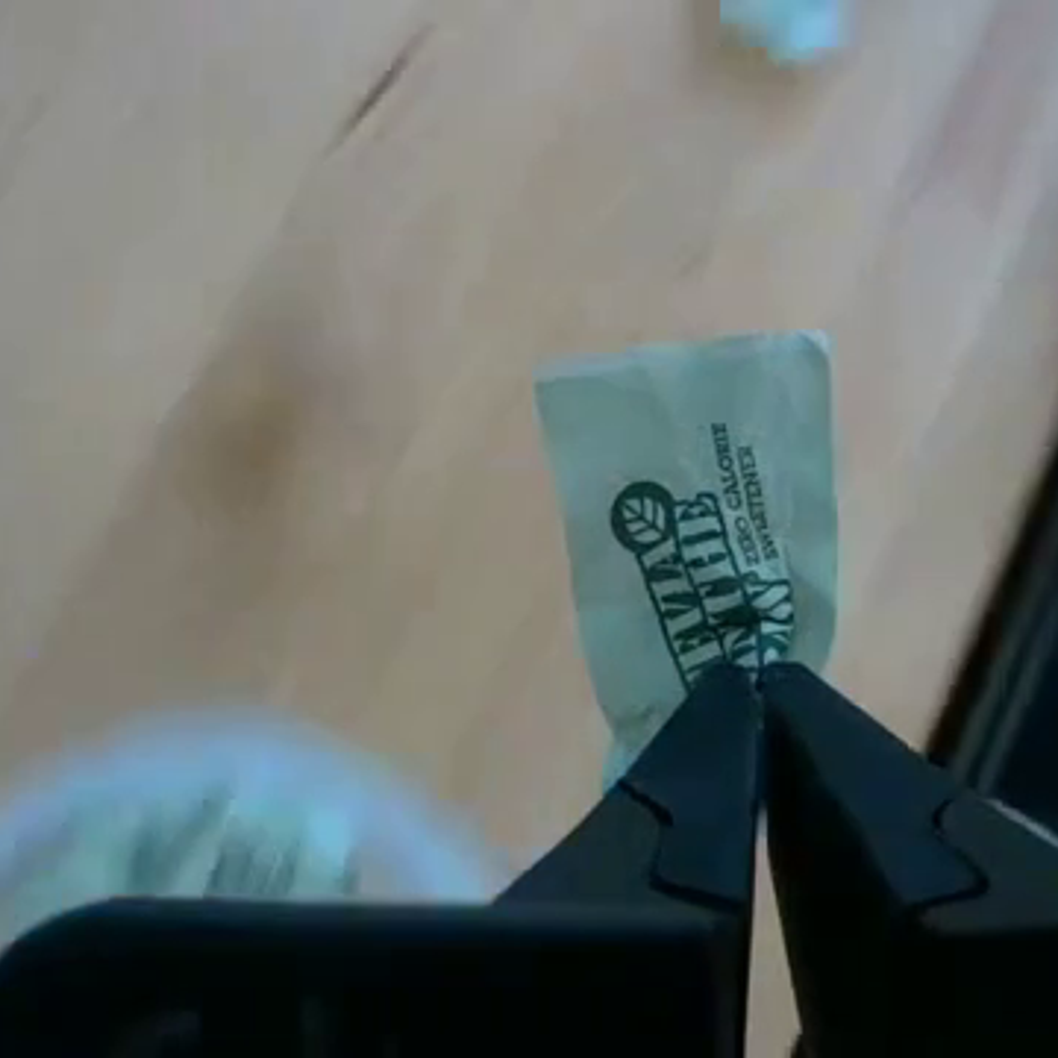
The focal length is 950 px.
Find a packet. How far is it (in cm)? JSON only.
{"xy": [689, 527], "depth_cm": 11.1}
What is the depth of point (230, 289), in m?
0.210
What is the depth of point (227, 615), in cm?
21.4
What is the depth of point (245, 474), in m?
0.214
